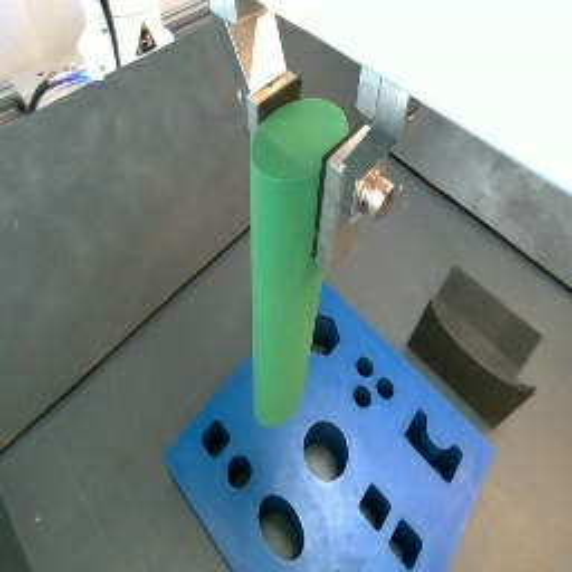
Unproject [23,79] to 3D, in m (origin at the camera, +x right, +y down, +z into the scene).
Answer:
(-0.412, -0.253, 0.559)

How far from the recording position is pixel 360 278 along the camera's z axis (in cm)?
49.7

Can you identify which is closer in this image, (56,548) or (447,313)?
(56,548)

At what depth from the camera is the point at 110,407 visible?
394 millimetres

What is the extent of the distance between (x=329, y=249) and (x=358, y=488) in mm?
244

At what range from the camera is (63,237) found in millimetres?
384

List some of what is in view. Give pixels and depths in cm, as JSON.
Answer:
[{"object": "blue block", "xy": [425, 503], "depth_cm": 31.6}, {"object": "dark fixture", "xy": [474, 340], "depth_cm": 45.4}]

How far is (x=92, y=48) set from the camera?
0.561 meters

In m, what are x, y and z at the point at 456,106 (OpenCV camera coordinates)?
(0.036, -0.027, 0.069)

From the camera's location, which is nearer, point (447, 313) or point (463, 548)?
point (463, 548)

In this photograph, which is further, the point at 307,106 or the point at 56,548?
the point at 56,548

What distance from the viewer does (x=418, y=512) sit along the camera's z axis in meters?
0.313

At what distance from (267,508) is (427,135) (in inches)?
19.79

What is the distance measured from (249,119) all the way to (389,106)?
0.194 feet

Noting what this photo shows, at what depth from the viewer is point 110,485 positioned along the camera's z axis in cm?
35.6

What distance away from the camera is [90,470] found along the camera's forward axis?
0.362 meters

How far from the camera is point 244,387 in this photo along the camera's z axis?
36.0 centimetres

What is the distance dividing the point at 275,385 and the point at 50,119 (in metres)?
0.344
